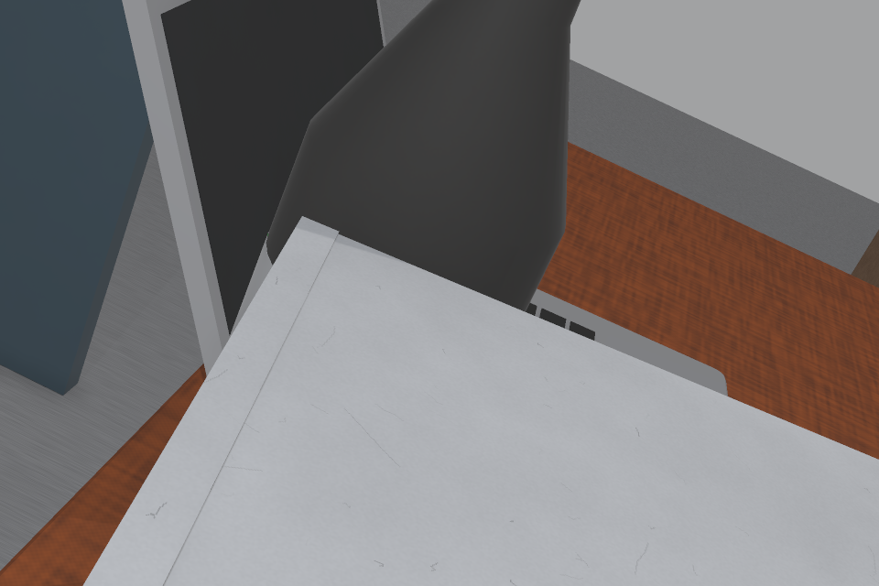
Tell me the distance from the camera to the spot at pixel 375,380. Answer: 24.3 cm
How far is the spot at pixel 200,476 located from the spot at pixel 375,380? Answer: 5.6 cm
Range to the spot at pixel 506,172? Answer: 30.2 cm
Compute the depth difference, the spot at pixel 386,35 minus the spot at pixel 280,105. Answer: 351.6 cm
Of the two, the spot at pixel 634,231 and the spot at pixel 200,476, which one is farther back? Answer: the spot at pixel 634,231
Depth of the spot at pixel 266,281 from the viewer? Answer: 26.0 cm
